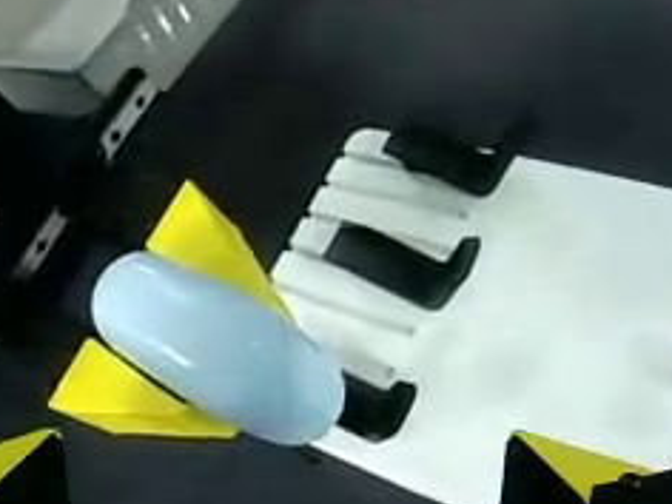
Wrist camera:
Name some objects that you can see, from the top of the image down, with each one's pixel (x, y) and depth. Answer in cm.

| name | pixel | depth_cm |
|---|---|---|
| black plastic handle | [422, 149] | 27.1 |
| black plastic handle | [371, 254] | 24.9 |

